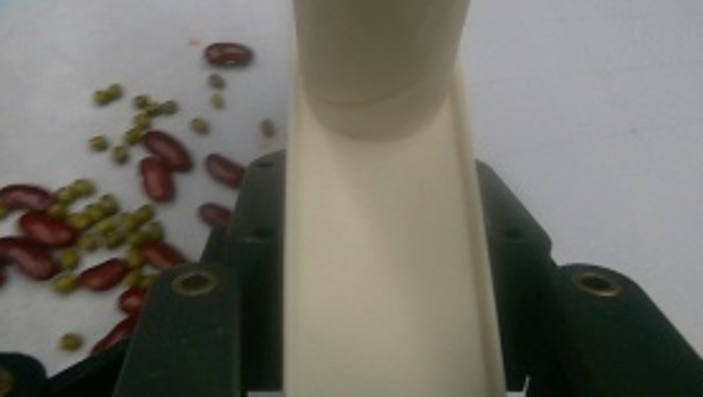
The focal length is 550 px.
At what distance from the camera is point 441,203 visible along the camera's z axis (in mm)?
84

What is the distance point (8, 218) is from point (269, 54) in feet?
0.312

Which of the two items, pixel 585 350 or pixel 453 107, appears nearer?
pixel 585 350

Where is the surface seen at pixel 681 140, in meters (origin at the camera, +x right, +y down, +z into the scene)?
(0.133, -0.024, 0.229)

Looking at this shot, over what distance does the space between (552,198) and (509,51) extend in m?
0.067

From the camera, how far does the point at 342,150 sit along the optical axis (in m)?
0.089

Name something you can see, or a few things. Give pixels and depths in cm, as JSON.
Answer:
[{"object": "channel-shaped handle", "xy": [393, 335], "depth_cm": 7.3}]

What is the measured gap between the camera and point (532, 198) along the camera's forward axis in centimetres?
19.0

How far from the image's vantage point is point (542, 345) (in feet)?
0.240

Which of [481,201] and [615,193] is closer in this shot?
[481,201]

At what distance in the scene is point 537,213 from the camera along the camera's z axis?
0.615ft

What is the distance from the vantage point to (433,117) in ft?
0.305

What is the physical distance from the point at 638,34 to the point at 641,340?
0.777 ft

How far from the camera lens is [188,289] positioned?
71mm

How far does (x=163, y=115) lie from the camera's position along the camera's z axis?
16.2 centimetres

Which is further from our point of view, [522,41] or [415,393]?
[522,41]

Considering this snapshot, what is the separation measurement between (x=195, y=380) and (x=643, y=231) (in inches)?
7.26

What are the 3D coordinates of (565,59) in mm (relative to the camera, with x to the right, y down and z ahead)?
(89, -58, 232)
